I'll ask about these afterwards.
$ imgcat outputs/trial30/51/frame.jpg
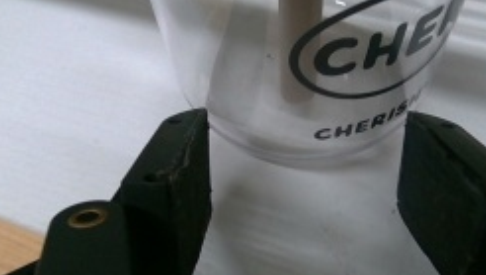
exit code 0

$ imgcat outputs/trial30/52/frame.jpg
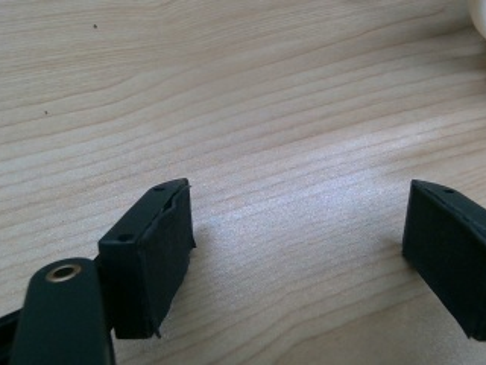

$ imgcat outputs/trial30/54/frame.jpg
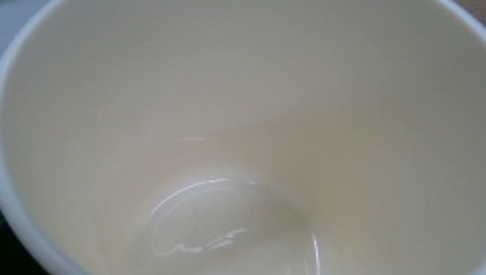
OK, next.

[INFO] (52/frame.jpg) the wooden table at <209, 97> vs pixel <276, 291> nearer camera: Pixel <276, 291>.
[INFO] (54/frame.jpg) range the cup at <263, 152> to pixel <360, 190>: 0.037 m.
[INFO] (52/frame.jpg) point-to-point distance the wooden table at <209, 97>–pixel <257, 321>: 0.088 m.
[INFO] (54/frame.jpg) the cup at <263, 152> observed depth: 0.134 m.
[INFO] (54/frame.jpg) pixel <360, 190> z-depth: 0.108 m.
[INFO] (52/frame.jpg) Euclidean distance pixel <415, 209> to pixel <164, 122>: 0.095 m.
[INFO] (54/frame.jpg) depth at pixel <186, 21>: 0.098 m.
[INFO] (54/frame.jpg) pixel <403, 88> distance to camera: 0.095 m.
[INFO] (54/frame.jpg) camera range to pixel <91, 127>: 0.092 m.
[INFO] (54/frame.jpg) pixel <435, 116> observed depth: 0.089 m.
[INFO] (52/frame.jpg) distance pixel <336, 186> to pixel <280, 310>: 0.046 m.
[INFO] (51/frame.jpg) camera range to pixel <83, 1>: 0.168 m.
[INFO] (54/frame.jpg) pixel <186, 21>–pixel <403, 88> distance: 0.054 m.
